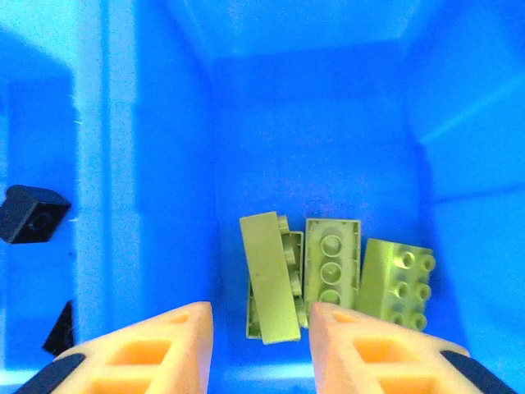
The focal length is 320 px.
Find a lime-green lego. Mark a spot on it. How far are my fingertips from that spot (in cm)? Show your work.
Where the fingertips would meet: pixel (260, 320), depth ≈ 9.3 cm
Lime-green lego: pixel (394, 293), depth ≈ 16.7 cm
Forward = object depth − fingertip depth = 16.7 − 9.3 = 7.4 cm
Right of the fingertips ≈ 7.1 cm
Down from the fingertips ≈ 1.5 cm
Total distance = √(forward² + right² + down²) = √(7.4² + 7.1² + 1.5²) = 10.4 cm
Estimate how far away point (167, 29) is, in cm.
14.7
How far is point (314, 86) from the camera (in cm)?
21.2
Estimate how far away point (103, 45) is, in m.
0.11
